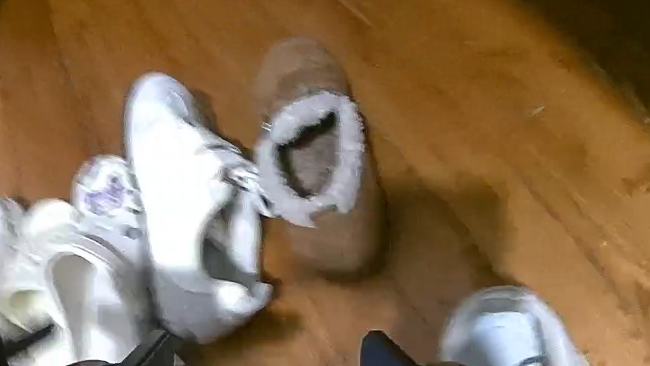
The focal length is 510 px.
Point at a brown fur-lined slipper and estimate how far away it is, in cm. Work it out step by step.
Location: (315, 161)
Edge pixels: (259, 175), (368, 144)
Size in pixels = sqrt((368 - 259)**2 + (175 - 144)**2) = 113 px
Actual size ~ 8.6 cm
Distance from the camera = focal length * actual size / size in pixels = 510 * 8.6 / 113 = 38.8 cm
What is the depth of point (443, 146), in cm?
41.9
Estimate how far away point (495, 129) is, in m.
0.404
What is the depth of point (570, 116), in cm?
37.7
